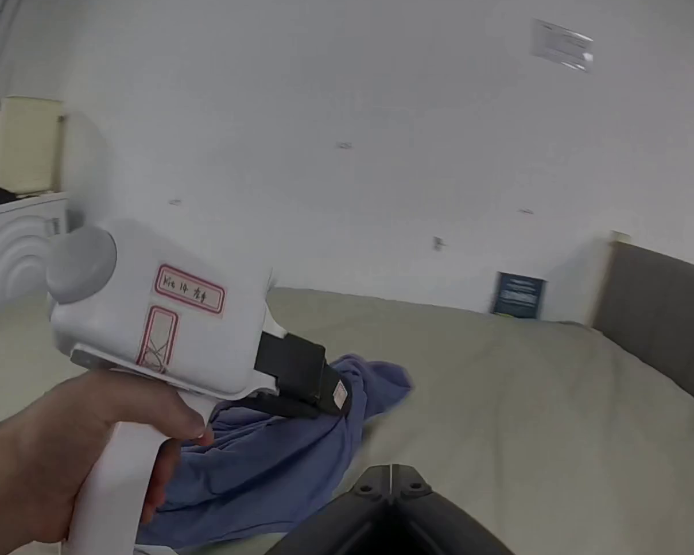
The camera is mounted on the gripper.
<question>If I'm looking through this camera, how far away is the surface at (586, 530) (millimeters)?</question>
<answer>Approximately 211 mm</answer>
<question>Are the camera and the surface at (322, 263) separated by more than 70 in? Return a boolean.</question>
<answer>False</answer>
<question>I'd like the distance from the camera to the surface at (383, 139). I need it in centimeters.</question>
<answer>Approximately 98.6 cm</answer>
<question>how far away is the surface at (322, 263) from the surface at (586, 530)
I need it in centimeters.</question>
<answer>Approximately 101.6 cm</answer>
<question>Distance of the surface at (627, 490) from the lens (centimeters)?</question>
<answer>Approximately 24.5 cm</answer>
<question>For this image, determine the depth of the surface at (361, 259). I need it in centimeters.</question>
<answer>Approximately 108.3 cm</answer>
